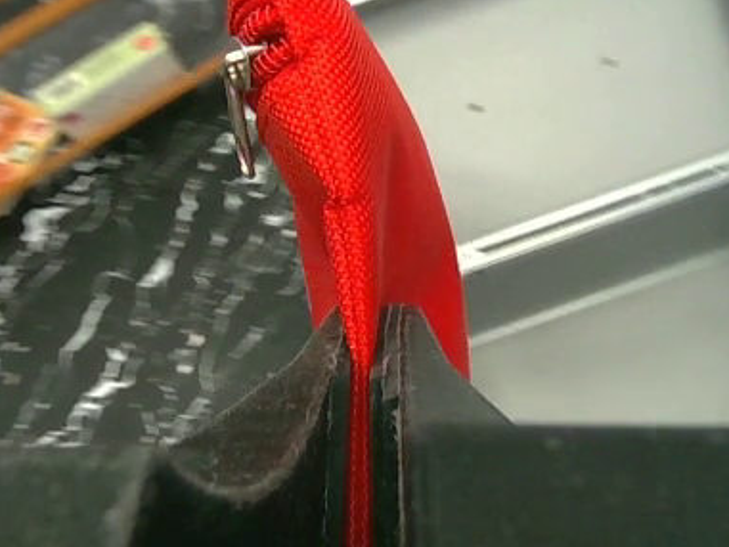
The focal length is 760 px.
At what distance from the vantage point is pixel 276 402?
0.311 feet

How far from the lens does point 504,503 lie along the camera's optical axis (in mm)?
34

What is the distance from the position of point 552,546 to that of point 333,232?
0.292 ft

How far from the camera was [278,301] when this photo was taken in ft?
1.863

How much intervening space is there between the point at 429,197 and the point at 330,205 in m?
0.051

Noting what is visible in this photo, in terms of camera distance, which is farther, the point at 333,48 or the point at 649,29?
the point at 649,29

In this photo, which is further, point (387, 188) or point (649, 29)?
point (649, 29)

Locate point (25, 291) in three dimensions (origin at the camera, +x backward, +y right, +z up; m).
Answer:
(-0.620, -0.270, -0.014)

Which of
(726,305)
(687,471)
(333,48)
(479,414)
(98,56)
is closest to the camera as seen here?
(687,471)

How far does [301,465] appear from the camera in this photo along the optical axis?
0.071 m

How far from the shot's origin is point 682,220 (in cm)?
44.0

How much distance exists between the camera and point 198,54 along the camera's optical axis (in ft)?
2.239

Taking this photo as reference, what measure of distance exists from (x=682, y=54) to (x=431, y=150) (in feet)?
0.538

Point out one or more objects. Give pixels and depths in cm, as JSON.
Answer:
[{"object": "red pouch", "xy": [351, 176], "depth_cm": 11.7}]

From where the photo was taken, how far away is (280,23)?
0.116m

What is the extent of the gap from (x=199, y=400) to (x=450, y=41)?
0.304m

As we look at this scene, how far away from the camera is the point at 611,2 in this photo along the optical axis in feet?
1.437

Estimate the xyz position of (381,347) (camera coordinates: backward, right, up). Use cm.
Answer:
(-12.1, 0.3, -1.2)
